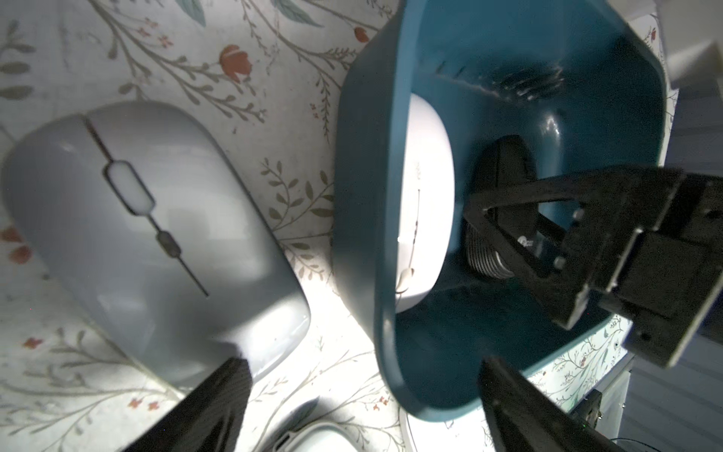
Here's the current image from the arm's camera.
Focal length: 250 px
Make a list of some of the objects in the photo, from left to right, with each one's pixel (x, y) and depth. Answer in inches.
1. gray computer mouse: [138, 211]; 3.0 in
2. white computer mouse: [427, 199]; 4.6 in
3. blue plastic bin: [571, 78]; 6.5 in

